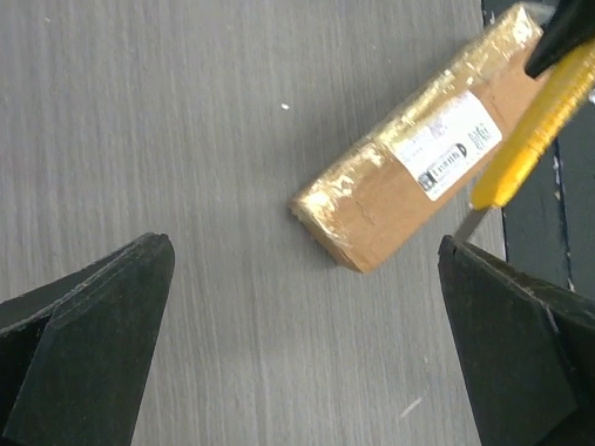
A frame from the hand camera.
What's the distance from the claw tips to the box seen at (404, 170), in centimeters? 19.1 centimeters
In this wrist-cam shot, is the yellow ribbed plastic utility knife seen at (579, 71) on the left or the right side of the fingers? Right
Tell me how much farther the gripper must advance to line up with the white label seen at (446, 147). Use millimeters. 153 millimeters
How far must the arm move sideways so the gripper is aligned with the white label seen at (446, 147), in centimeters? 9.9 centimeters right
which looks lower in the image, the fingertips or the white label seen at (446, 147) The fingertips
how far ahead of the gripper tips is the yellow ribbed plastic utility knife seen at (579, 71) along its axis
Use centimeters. 5.3 centimeters
